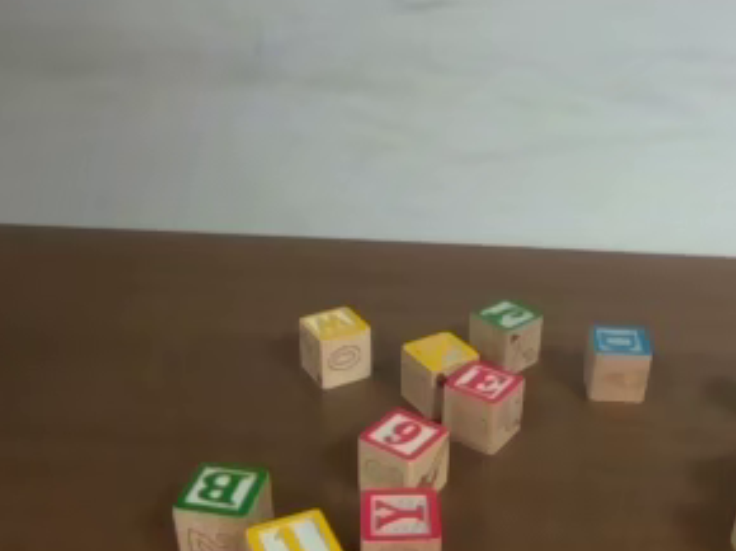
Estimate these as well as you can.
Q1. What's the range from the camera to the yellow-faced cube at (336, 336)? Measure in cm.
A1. Approx. 43.8 cm

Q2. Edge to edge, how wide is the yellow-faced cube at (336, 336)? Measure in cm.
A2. Approx. 3.7 cm

